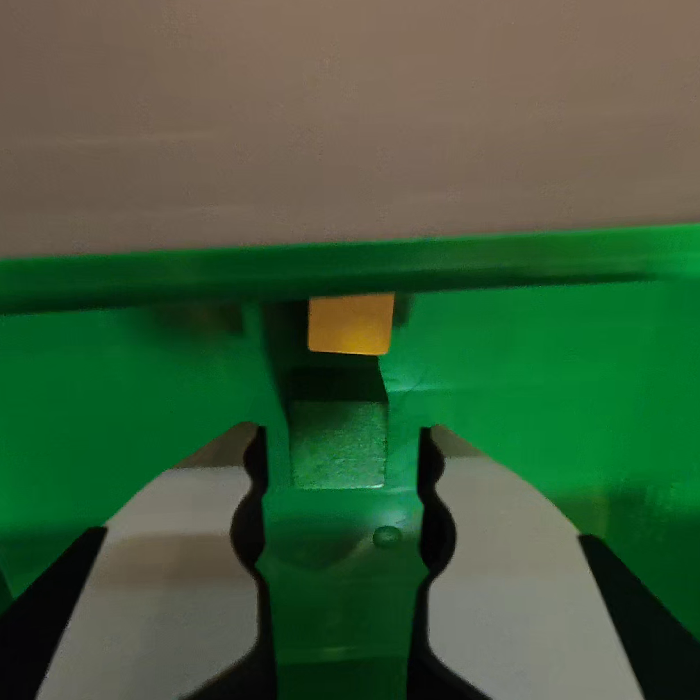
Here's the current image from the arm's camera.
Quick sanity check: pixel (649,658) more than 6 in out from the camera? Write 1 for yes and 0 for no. 0
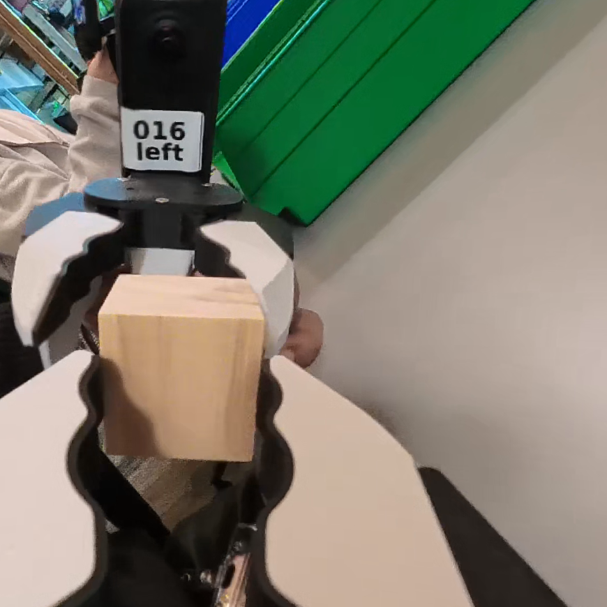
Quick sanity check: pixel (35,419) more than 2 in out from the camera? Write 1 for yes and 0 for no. 1
